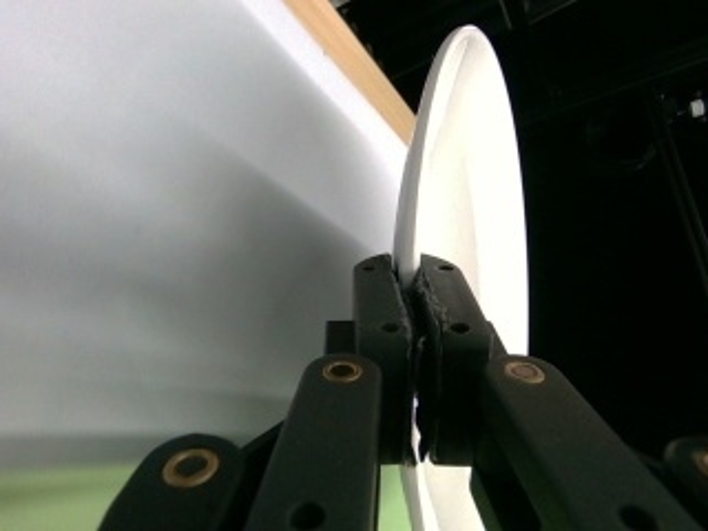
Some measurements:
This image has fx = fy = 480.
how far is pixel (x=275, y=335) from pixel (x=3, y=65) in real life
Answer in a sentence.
Pixel (x=275, y=335) lies at a distance from pixel (x=3, y=65) of about 129 millimetres.
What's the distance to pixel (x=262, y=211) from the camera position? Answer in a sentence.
From the viewpoint of this photo, pixel (x=262, y=211) is 216 millimetres away.
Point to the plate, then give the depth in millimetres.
(x=467, y=209), 225 millimetres
